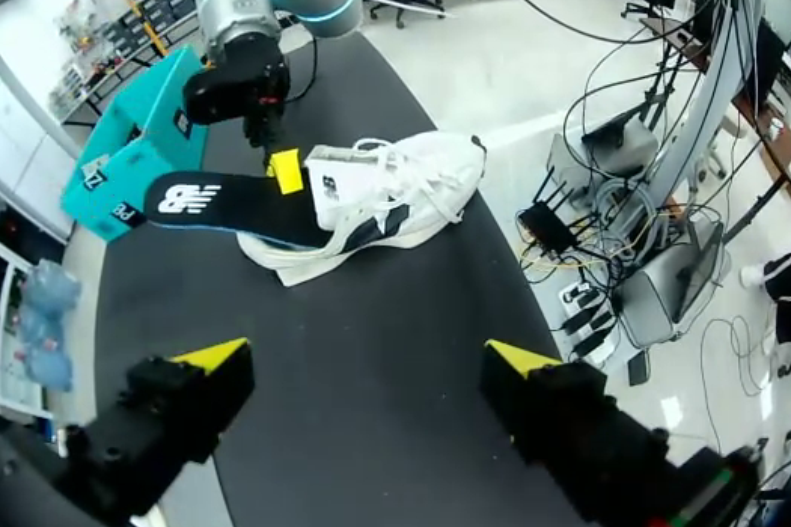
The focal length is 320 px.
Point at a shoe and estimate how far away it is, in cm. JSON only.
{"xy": [380, 193], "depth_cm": 31.6}
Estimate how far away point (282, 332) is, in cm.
35.0
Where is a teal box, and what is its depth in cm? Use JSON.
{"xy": [142, 140], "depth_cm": 38.7}
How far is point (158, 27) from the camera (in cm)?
191.8
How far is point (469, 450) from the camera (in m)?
0.240
